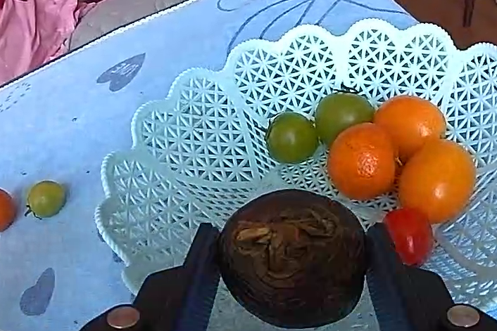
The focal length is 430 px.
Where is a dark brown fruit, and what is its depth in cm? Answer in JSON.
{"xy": [291, 259], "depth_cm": 10.3}
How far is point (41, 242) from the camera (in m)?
0.272
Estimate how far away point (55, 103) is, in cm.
44.5
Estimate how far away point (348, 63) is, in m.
0.275
